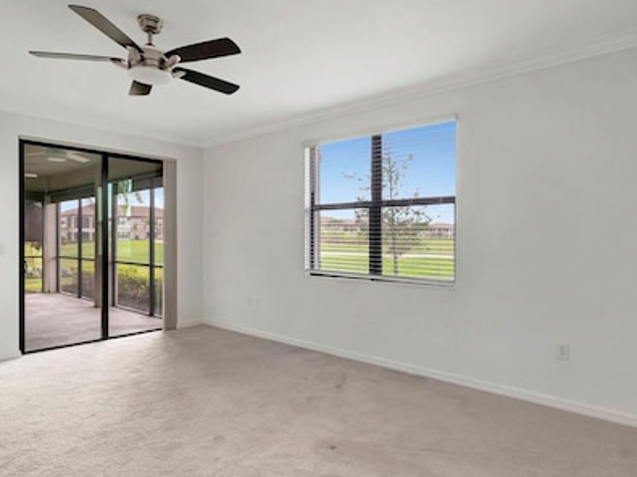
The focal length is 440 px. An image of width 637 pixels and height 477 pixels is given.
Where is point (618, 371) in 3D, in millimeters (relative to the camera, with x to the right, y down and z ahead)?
(1967, 872, 2793)

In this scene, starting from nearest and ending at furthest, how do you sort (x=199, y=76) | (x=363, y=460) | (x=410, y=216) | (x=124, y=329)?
1. (x=363, y=460)
2. (x=199, y=76)
3. (x=410, y=216)
4. (x=124, y=329)

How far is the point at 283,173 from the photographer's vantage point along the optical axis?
5016 mm

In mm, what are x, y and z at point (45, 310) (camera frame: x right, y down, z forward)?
(-3266, 864, 5431)

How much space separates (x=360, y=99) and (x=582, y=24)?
1.93 m

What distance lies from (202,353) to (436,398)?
243 centimetres

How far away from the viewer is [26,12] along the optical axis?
257 centimetres

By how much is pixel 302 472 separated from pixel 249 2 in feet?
8.27

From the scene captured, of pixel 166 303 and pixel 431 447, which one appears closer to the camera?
pixel 431 447

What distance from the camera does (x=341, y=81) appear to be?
3.64 metres

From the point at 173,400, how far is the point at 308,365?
4.20 feet

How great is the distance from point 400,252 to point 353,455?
79.9 inches

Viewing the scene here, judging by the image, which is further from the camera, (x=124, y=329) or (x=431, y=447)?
(x=124, y=329)

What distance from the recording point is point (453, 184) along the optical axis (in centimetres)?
366

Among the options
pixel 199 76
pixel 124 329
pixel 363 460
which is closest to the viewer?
pixel 363 460

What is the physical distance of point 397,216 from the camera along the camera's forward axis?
4.07m

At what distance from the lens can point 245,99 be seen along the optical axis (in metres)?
4.13

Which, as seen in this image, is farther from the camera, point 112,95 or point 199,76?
point 112,95

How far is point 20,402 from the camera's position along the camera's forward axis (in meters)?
3.28

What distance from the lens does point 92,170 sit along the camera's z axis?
17.7ft

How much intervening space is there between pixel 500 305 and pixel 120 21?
3228mm

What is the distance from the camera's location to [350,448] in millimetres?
2493

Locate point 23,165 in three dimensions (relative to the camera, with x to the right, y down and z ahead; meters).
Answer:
(-2.98, -0.74, 4.58)
